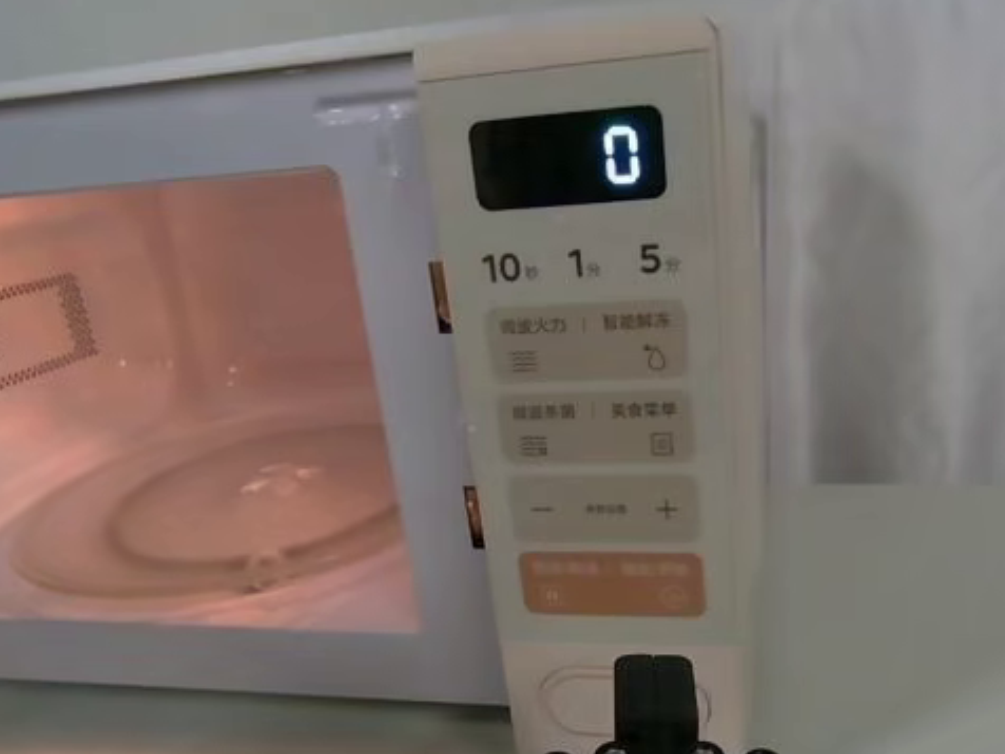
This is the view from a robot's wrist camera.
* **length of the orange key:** 5.8 centimeters.
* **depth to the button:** 27.7 centimeters.
